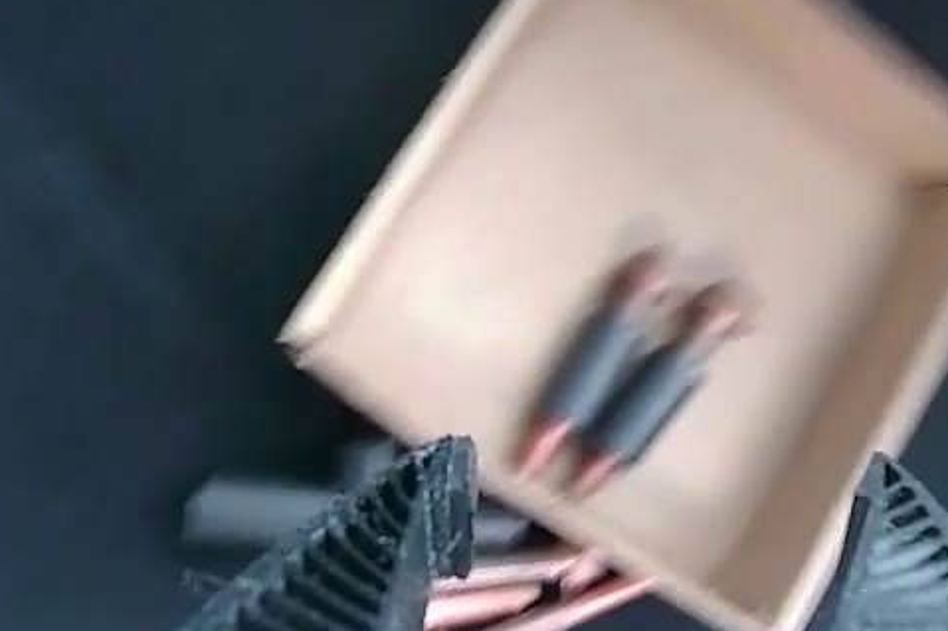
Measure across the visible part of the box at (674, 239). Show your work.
Actual span ≈ 15.9 cm
Edges: (445, 89), (925, 404)
Span in pixels = √((925 − 445)² + (404 − 89)²) = 574 px
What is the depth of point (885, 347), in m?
0.275
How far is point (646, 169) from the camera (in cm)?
27.7
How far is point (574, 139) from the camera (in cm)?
27.2
